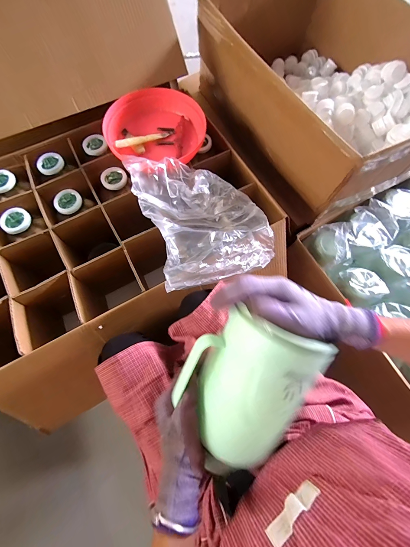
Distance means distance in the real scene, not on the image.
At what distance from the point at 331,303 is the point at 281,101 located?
0.438 m

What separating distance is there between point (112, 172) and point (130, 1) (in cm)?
39.0

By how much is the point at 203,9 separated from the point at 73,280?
687mm

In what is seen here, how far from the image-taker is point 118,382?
0.383 m

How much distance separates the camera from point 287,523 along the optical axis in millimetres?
233

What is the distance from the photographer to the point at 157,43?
0.613 meters

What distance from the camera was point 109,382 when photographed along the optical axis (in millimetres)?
392

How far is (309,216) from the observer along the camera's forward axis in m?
0.657

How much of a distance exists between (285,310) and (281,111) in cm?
46.0

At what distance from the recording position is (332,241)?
2.185 ft

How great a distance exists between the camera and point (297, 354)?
0.868 feet

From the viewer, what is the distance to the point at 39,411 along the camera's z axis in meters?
0.475

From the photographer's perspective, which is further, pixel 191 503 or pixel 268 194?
pixel 268 194

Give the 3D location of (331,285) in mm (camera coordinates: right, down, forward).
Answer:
(310, 30, 625)

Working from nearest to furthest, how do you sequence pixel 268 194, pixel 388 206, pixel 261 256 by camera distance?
1. pixel 261 256
2. pixel 268 194
3. pixel 388 206

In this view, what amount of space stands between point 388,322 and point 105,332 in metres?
0.433

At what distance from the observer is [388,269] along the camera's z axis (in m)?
0.659

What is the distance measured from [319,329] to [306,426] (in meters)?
0.212

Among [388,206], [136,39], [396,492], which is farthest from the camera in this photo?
[388,206]

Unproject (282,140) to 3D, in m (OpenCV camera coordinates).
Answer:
(0.173, -0.295, 0.568)

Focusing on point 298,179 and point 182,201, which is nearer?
point 182,201

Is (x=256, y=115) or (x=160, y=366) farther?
(x=256, y=115)

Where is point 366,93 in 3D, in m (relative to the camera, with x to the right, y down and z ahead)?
(0.388, -0.432, 0.614)
